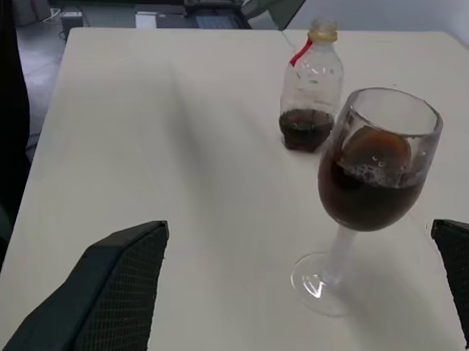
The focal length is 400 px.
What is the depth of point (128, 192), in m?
0.413
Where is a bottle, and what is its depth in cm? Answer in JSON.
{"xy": [313, 76], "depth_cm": 43.8}
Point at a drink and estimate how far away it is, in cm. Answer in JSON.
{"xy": [304, 128], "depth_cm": 47.0}
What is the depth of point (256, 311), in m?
0.328
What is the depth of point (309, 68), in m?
0.435
